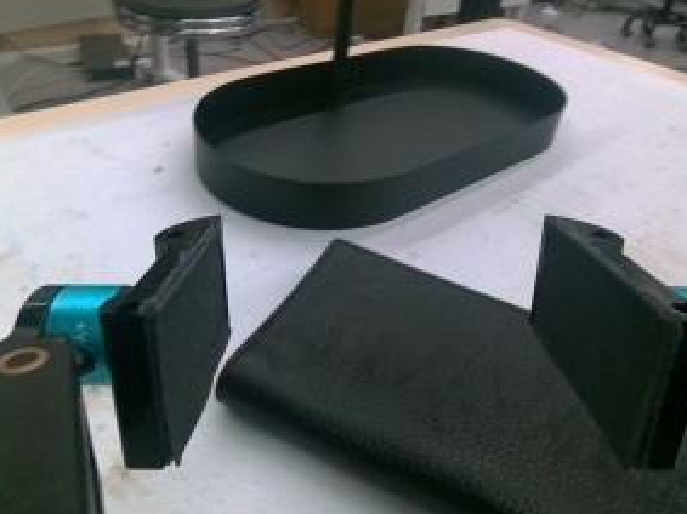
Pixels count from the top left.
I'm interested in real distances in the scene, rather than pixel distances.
[INFO] line length pixel (336, 347) to pixel (326, 275): 41 millimeters
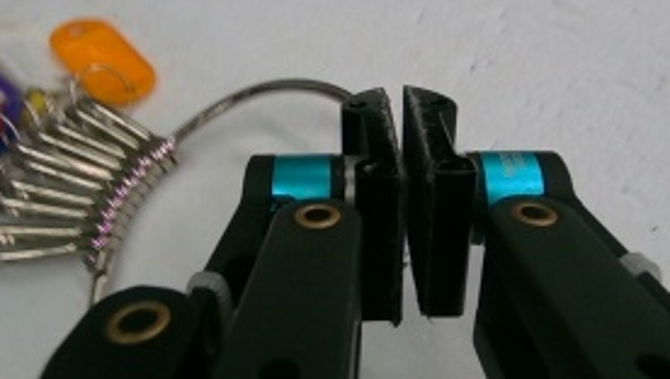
[INFO] line length pixel (76, 198) to pixel (586, 146): 144 millimeters
